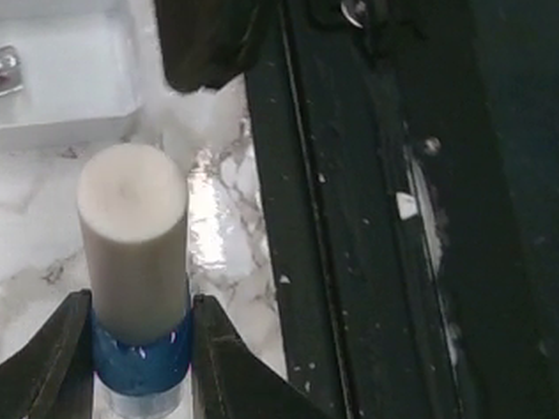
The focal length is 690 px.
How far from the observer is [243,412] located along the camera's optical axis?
0.278 feet

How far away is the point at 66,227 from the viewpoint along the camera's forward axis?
0.371m

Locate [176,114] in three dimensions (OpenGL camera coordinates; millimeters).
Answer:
(-62, 56, -407)

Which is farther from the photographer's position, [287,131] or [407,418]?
[287,131]

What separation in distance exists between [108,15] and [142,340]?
1.080 ft

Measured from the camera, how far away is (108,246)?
8.7 cm

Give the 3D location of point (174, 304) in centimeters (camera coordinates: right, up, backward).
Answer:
(-1.7, -1.5, -11.0)

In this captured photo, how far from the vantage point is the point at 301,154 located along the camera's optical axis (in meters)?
0.434

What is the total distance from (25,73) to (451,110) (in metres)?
0.266

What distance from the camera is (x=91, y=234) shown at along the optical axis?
87 mm

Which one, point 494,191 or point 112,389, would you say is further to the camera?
point 494,191

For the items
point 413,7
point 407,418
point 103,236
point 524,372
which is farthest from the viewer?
point 413,7

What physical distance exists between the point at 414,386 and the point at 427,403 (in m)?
0.012

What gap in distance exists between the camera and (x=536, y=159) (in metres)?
0.473

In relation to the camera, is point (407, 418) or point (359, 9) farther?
point (359, 9)

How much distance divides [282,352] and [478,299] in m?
0.127

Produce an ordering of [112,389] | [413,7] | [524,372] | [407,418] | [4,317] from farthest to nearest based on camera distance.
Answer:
1. [413,7]
2. [524,372]
3. [407,418]
4. [4,317]
5. [112,389]

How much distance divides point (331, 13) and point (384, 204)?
12.5 centimetres

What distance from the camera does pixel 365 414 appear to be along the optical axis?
40.0cm

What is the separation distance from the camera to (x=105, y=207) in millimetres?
86

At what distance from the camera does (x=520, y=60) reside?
1.602 feet

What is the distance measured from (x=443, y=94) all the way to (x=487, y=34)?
0.058 metres

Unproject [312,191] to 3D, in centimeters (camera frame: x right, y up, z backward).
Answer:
(1.8, 1.1, -42.7)
